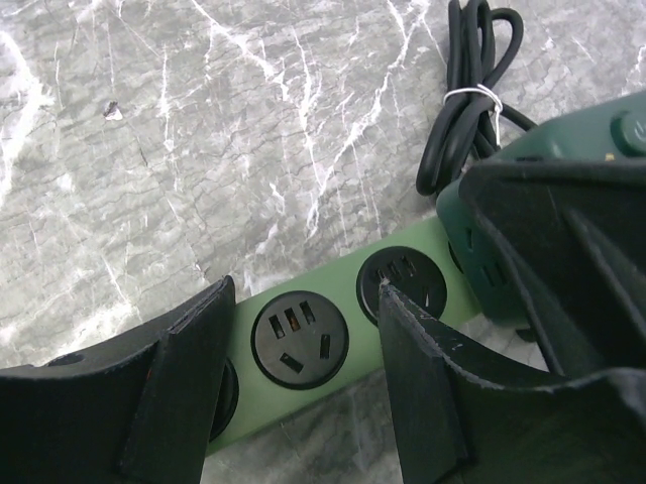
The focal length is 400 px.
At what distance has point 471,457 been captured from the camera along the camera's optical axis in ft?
0.210

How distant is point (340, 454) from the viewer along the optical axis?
16.8 cm

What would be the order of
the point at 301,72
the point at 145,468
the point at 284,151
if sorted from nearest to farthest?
the point at 145,468
the point at 284,151
the point at 301,72

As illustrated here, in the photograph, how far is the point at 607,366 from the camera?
0.294ft

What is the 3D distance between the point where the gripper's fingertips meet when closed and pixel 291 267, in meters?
0.049

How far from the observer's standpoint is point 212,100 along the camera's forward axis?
8.99 inches

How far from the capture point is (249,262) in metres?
0.194

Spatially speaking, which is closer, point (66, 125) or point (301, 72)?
point (66, 125)

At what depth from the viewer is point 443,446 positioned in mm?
72

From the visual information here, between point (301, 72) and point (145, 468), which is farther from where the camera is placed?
point (301, 72)

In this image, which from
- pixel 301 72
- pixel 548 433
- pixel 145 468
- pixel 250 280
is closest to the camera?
pixel 548 433

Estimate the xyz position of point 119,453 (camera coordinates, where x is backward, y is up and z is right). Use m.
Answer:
(-0.069, -0.037, -0.035)

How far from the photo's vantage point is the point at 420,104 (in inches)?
9.91

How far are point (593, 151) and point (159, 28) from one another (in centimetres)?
24.7

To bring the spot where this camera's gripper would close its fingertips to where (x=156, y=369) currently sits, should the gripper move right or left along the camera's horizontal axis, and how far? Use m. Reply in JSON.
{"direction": "left", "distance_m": 0.028}

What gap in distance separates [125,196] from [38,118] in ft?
0.221

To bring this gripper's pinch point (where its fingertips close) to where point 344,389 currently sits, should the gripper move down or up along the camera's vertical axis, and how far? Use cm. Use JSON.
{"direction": "down", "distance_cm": 4.8}

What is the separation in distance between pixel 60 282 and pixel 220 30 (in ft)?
0.587

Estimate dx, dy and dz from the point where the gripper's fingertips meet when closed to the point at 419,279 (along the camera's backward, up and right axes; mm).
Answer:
(-8, 4, 45)

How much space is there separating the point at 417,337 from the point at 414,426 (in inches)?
0.87

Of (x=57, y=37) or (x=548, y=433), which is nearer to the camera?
(x=548, y=433)

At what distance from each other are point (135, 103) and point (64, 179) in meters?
0.058

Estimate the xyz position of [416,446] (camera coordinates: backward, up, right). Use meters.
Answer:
(-0.093, -0.048, 0.022)

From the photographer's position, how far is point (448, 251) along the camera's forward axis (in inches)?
6.39

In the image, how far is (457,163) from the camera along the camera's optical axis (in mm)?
196

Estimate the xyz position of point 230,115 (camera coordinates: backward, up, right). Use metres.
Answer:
(-0.226, 0.074, -0.052)

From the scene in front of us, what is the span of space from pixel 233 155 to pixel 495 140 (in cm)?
14.6
